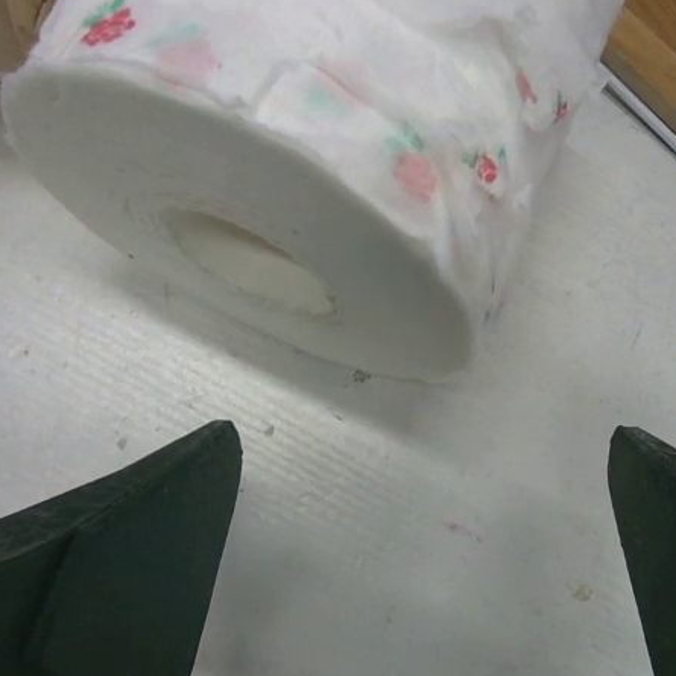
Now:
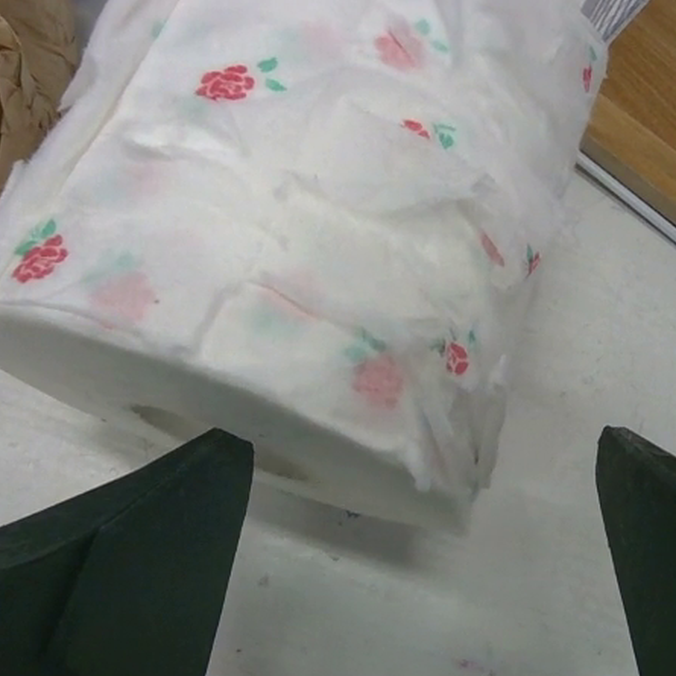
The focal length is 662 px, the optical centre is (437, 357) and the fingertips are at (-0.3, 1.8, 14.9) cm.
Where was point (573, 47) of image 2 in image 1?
out of view
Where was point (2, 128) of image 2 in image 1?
out of view
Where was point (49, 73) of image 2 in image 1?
out of view
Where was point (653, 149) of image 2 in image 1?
out of view
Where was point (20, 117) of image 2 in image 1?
out of view
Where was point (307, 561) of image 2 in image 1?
[312, 416]
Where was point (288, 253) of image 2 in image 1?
[343, 44]
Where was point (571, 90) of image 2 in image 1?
out of view
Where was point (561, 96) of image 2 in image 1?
out of view
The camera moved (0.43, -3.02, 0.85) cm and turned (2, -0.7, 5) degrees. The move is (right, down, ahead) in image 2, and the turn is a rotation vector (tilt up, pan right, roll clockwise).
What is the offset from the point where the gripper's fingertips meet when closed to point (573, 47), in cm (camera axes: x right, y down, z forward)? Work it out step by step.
In image 1: out of view, so can't triangulate
Depth by eye ≈ 14.3 cm
Right of the camera = (x − centre x) × depth / focal length = (573 − 437) × 14.3 / 662 = 2.9 cm
Down from the camera = (y − centre y) × depth / focal length = (47 − 357) × 14.3 / 662 = -6.7 cm
From the fingertips = (right, down, depth) − fingertips = (2.9, -6.7, 14.3) − (-0.3, 1.8, 14.9) = (3.2, -8.5, -0.6) cm
Between the fingers? no
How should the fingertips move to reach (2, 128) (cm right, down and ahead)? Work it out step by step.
In image 1: out of view, so can't triangulate
Depth by eye ≈ 14.7 cm
Right of the camera ≈ -9.8 cm
Down from the camera ≈ -5.2 cm
From the fingertips = (right, down, depth) − fingertips = (-9.8, -5.2, 14.7) − (-0.3, 1.8, 14.9) = (-9.5, -7.0, -0.2) cm
Between the fingers? no
